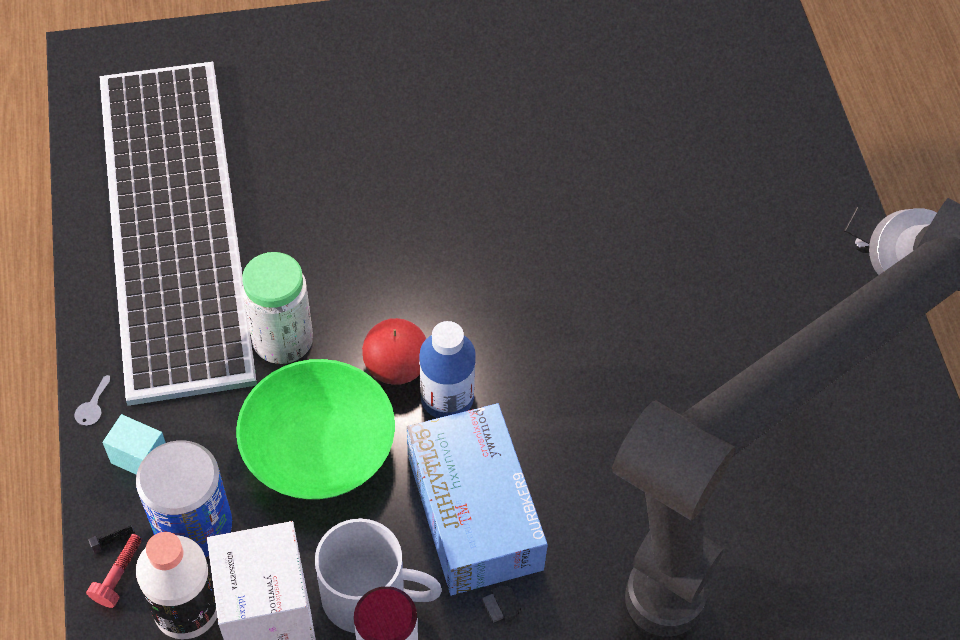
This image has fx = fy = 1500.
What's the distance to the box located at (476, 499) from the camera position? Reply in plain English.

That's 139 cm.

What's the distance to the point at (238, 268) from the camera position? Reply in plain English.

That's 158 cm.

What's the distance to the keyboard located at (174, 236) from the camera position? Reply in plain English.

That's 160 cm.

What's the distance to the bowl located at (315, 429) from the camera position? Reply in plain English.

That's 149 cm.

